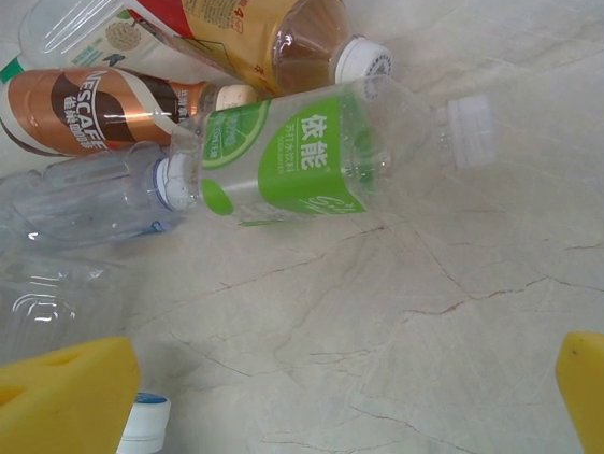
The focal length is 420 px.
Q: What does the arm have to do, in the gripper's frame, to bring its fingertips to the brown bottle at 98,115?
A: Left 5.7 in, up 0.2 in and forward 7.0 in.
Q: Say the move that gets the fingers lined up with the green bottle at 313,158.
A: Left 0.5 in and up 0.2 in.
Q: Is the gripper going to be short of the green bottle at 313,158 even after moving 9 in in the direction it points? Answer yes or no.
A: No.
